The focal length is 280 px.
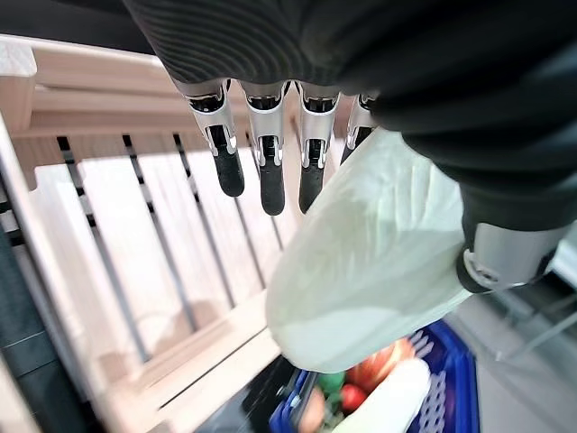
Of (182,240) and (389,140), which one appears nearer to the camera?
(389,140)

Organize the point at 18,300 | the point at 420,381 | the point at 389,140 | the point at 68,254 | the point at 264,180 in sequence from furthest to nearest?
the point at 420,381, the point at 68,254, the point at 18,300, the point at 264,180, the point at 389,140

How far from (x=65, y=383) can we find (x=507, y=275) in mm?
352

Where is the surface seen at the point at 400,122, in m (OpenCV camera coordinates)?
(0.023, -0.025, 0.063)

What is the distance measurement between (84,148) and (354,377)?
0.601 metres

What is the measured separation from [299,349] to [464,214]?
0.305ft

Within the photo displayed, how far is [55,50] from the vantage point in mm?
252

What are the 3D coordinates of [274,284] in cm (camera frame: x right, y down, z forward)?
(-1.0, 2.5, 13.6)

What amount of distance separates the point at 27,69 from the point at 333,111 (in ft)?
0.900

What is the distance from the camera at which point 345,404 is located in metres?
0.523

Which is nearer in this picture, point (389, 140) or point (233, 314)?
point (389, 140)

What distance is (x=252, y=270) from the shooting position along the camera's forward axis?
554 millimetres

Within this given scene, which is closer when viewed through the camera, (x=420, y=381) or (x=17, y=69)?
(x=17, y=69)

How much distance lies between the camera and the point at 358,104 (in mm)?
119

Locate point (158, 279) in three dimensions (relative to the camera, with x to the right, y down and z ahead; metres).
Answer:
(-0.204, 0.069, 0.424)

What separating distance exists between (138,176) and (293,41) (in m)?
0.430

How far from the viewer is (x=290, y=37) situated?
6.3 centimetres

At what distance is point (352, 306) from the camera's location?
4.54 inches

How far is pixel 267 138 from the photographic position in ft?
0.479

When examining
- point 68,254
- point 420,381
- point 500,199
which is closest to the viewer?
point 500,199

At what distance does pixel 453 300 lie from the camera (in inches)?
4.70

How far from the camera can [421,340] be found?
0.714 metres

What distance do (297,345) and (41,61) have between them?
338 millimetres
